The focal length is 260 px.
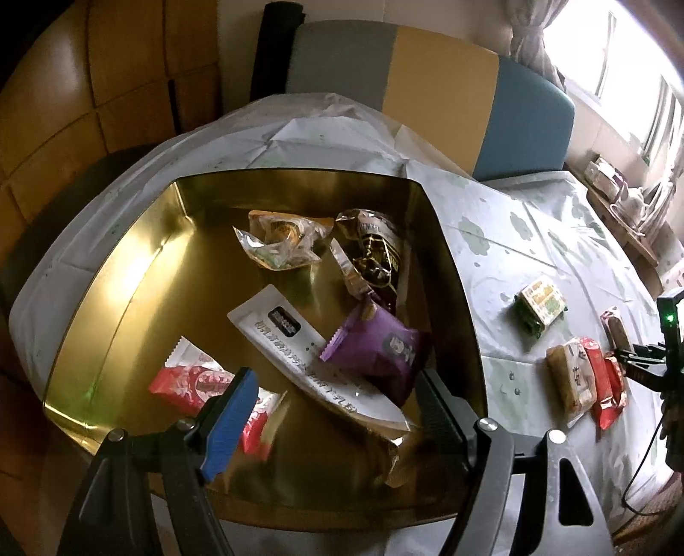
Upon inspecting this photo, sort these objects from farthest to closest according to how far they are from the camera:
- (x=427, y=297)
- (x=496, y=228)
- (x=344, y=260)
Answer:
(x=496, y=228) → (x=427, y=297) → (x=344, y=260)

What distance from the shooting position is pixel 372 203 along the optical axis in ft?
0.85

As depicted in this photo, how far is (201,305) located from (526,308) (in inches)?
11.80

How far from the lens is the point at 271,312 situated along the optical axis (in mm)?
193

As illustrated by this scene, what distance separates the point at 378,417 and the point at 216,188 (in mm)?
272

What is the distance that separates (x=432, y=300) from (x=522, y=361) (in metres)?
0.11

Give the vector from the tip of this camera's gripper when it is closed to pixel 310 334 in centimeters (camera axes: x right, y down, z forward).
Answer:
(-1.8, -1.0, 5.1)

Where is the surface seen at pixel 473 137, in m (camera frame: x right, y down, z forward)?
(0.481, -0.565, 0.704)

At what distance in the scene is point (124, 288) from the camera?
0.609 ft

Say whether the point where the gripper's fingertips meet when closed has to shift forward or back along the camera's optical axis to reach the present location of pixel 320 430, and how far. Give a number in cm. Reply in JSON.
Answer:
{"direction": "forward", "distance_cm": 2.0}

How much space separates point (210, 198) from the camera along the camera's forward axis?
26.3cm

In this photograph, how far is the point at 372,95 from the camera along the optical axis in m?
0.70

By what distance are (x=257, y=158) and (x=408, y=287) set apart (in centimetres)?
31.6

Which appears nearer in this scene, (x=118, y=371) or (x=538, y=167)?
(x=118, y=371)

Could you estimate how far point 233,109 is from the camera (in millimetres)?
1050

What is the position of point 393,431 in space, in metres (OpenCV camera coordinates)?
(0.031, 0.071, 0.127)

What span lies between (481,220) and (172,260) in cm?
38.0

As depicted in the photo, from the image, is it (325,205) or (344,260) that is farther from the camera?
(325,205)

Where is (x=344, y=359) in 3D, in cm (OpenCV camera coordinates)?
(0.5, 3.5, 15.4)

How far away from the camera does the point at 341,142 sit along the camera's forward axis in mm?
451

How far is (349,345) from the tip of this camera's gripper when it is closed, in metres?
0.03

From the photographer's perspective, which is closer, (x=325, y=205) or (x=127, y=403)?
(x=127, y=403)

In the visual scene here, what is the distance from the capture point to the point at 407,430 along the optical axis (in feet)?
0.42

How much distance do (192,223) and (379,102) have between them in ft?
2.67

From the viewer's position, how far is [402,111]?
0.72 metres

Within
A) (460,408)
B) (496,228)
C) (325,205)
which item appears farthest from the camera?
(496,228)

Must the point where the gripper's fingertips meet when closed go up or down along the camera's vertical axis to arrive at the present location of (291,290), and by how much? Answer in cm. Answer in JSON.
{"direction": "up", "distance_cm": 4.2}
